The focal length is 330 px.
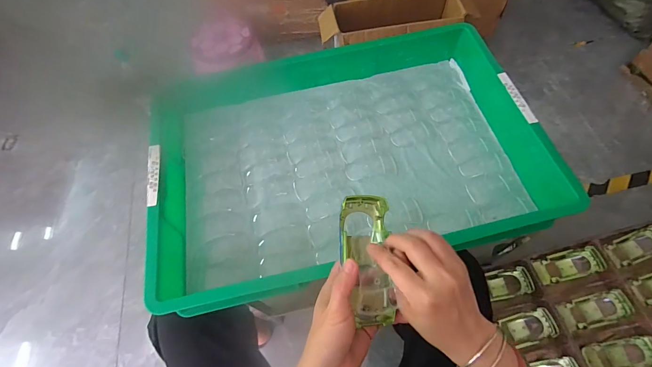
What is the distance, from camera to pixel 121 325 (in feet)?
2.97

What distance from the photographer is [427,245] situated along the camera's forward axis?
29.8 cm

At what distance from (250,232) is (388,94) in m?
0.35

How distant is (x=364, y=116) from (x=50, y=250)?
107.3 centimetres

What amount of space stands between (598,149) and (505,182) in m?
0.90

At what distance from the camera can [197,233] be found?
0.48 meters

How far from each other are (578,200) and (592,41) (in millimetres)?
1322

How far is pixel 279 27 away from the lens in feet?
4.22

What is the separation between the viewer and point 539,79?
1235 millimetres

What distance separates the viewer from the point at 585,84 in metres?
1.21

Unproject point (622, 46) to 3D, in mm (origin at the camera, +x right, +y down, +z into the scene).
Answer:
(1131, -522, 1242)

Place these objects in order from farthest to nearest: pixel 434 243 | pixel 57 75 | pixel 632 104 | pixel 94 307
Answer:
pixel 57 75
pixel 632 104
pixel 94 307
pixel 434 243

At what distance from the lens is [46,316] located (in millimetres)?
925

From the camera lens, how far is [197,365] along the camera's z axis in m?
0.47

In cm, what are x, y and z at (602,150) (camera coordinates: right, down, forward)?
(93.9, -11.3, 110.5)

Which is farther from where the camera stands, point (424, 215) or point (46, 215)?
point (46, 215)

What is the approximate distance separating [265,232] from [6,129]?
54.82 inches

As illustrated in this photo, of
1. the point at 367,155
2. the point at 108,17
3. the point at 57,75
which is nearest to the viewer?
the point at 367,155

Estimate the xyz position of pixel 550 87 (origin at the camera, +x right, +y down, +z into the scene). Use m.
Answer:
(0.828, -0.353, 1.202)

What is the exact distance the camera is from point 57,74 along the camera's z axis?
1.33 m

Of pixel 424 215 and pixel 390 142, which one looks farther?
pixel 390 142

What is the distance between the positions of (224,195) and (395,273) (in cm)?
32.1

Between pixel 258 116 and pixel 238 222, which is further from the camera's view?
pixel 258 116
